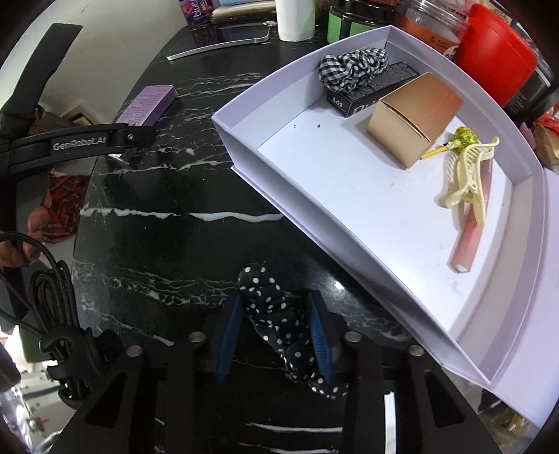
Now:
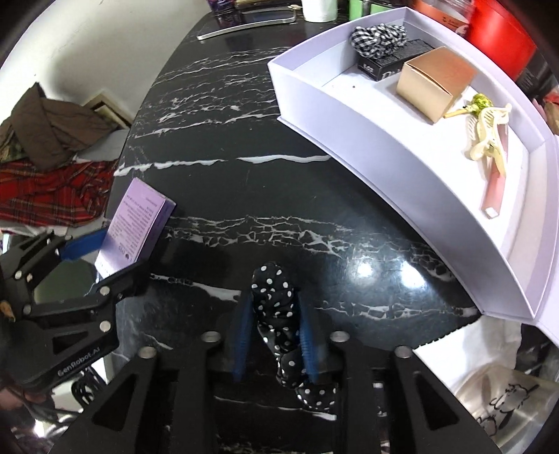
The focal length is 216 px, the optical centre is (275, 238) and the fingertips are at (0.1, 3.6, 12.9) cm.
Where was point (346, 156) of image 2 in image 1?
[298, 215]
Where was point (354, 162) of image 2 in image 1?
[306, 222]
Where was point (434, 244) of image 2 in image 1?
[390, 307]
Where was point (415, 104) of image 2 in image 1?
[387, 145]
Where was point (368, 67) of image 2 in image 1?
[337, 101]
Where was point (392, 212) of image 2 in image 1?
[345, 275]
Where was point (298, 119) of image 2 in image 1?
[248, 175]
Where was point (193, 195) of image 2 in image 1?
[148, 250]
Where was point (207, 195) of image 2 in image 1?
[160, 251]
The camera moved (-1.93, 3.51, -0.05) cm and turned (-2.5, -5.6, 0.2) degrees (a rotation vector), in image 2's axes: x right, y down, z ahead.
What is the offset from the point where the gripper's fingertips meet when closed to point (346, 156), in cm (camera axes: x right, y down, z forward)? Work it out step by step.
Same point in image 1: (298, 215)
Lens distortion: too large to triangulate
Estimated depth ≈ 12.5 cm
Right of the camera ≈ 4.5 cm
Down from the camera ≈ -5.2 cm
Offset = (right, down, depth) - fingertips = (4.5, -5.2, 12.5) - (0.1, 3.6, 12.9) = (4.4, -8.8, -0.4) cm
Between the fingers? no
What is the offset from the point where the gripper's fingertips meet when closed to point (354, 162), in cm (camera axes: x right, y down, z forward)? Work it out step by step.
Same point in image 1: (306, 222)
Lens distortion: too large to triangulate
Estimated depth ≈ 12.3 cm
Right of the camera ≈ 5.0 cm
Down from the camera ≈ -4.8 cm
Offset = (right, down, depth) - fingertips = (5.0, -4.8, 12.3) - (0.1, 3.6, 12.9) = (4.9, -8.4, -0.6) cm
Between the fingers? no
